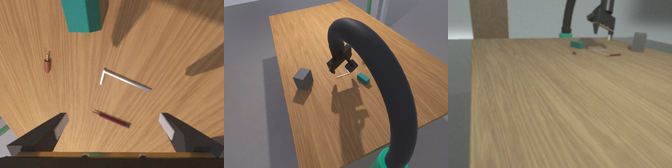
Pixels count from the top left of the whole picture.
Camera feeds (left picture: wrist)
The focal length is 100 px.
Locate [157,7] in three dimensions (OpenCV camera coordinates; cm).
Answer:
(4.5, -7.6, 9.8)

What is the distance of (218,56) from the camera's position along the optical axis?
10.2cm

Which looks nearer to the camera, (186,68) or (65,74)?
(186,68)

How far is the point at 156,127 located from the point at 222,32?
164 mm

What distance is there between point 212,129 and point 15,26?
1.190ft

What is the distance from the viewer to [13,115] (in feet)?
1.50

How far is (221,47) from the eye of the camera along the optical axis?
0.10 meters

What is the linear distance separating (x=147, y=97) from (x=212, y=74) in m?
0.08

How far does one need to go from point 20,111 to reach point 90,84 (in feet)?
1.33

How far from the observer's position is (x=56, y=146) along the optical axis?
49.8 cm

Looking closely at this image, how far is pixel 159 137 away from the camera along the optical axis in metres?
0.20

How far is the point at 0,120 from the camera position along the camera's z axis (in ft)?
4.07

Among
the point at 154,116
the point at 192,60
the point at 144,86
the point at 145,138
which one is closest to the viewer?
the point at 192,60

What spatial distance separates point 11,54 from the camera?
0.22 metres

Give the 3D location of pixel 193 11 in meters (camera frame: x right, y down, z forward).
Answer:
(0.076, -0.067, 0.091)

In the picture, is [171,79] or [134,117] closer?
[171,79]

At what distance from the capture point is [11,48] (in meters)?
0.21
